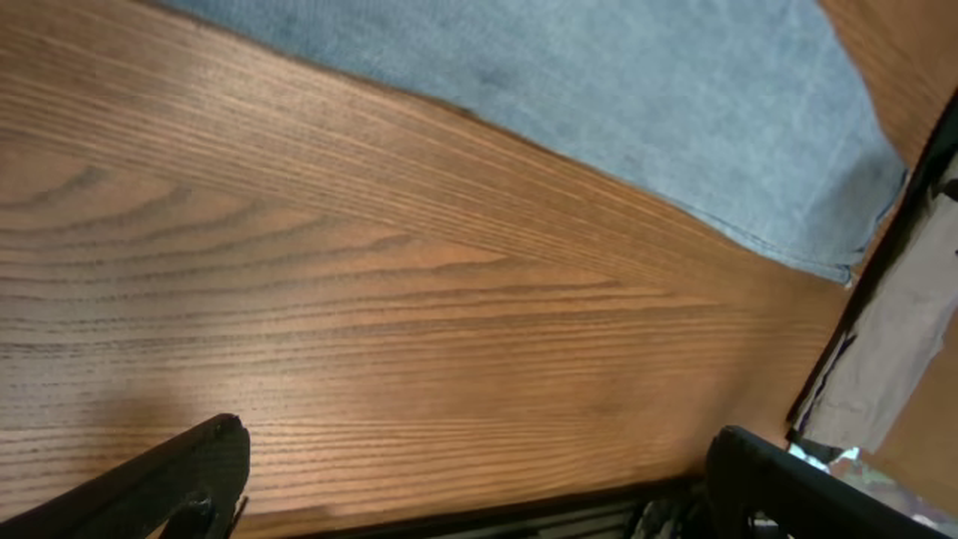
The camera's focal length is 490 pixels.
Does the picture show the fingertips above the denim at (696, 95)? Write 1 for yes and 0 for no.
0
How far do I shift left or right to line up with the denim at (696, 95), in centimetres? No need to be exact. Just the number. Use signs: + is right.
+15
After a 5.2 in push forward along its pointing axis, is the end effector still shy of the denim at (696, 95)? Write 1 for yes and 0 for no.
1
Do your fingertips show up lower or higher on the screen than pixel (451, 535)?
higher
